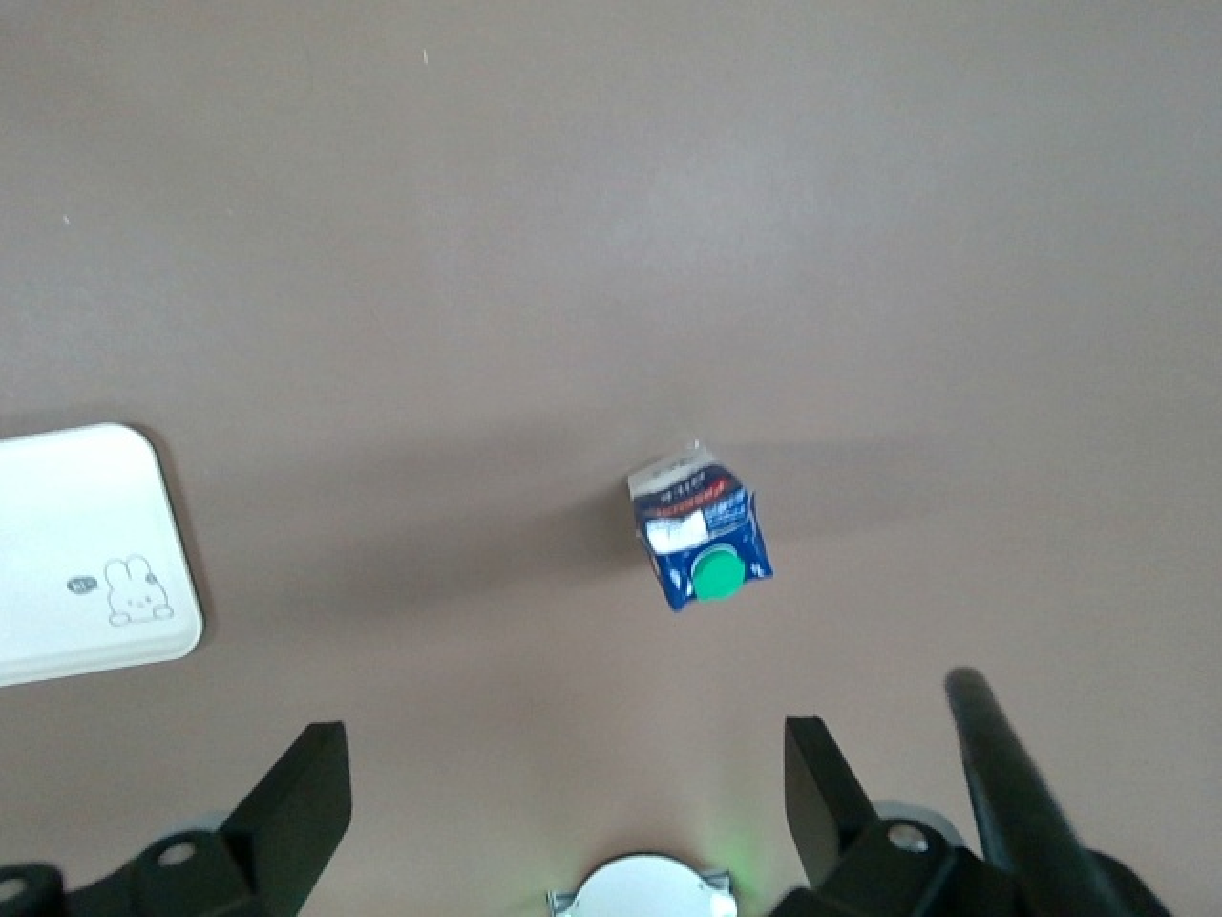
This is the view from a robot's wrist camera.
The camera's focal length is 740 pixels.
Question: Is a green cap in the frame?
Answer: yes

